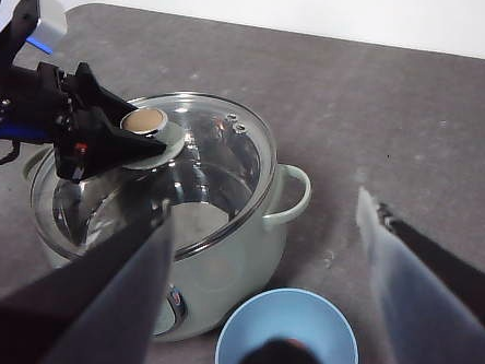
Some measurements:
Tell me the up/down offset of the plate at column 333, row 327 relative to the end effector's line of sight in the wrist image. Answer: Down by 10.3 inches
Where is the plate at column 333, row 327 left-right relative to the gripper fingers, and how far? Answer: Right by 2.2 inches
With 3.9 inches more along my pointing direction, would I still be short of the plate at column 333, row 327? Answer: Yes
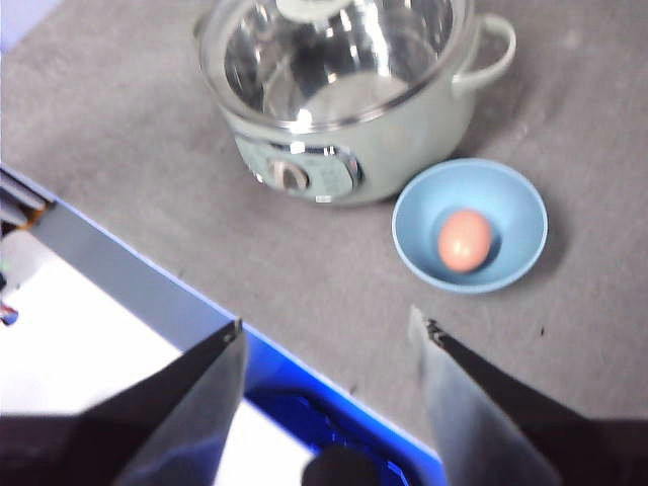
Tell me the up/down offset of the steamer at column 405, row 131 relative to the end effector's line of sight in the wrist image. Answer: Up by 0.9 inches
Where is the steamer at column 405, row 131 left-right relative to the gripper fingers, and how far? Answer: Right by 2.3 inches
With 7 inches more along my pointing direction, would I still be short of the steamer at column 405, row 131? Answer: Yes
